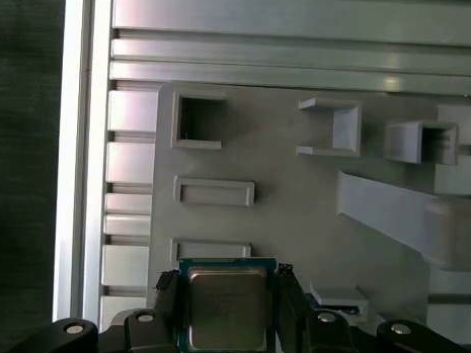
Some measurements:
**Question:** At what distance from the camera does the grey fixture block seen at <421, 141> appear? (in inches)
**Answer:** About 11.7in

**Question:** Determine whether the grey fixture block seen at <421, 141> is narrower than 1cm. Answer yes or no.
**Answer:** No

